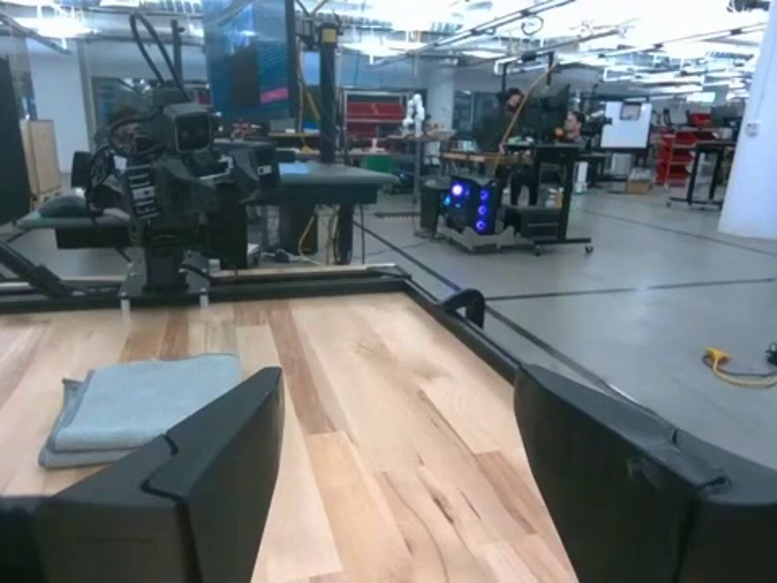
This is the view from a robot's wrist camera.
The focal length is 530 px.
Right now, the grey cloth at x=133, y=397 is 0.417 m from the gripper tips.
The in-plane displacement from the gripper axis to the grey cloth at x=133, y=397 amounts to 0.203 m to the left and 0.194 m down.
